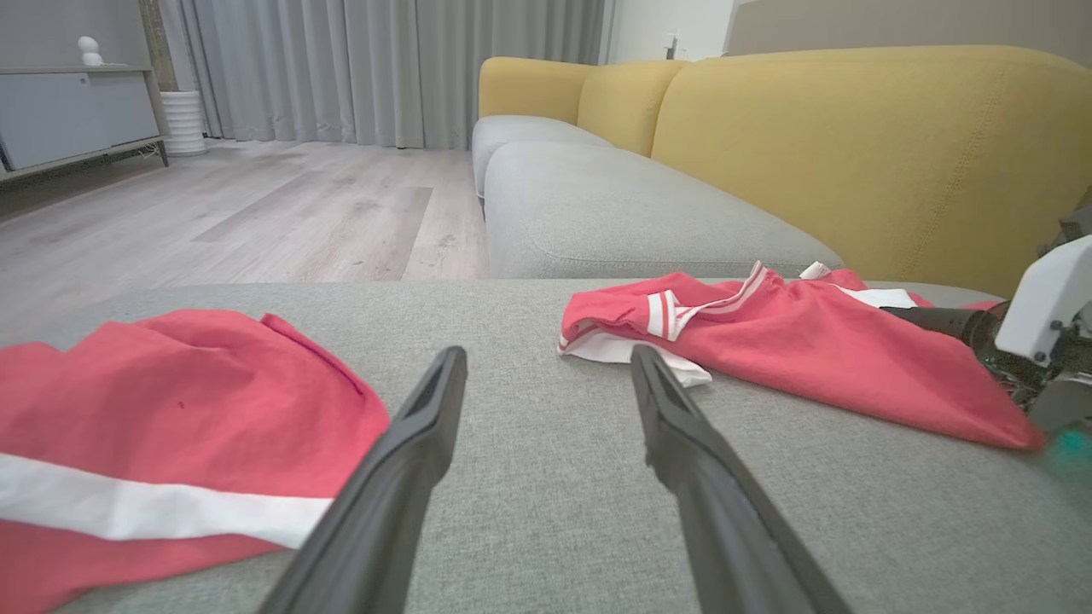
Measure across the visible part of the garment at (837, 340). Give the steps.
Physical size ≈ 23.7 cm
Endpoints: (601, 290), (989, 372)
Size in pixels = √((989 - 601)² + (372 - 290)²) = 397 px
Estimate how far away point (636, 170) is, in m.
1.031
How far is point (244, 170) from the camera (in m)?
2.212
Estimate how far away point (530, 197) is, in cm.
80.6
